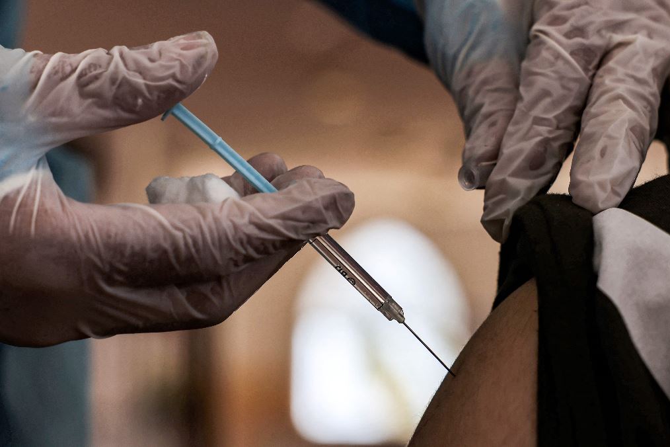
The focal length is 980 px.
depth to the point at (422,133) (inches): 19.2
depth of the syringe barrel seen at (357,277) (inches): 13.2
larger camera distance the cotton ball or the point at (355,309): point at (355,309)
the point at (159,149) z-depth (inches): 17.9
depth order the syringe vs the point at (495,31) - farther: point at (495,31)
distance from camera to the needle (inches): 13.0
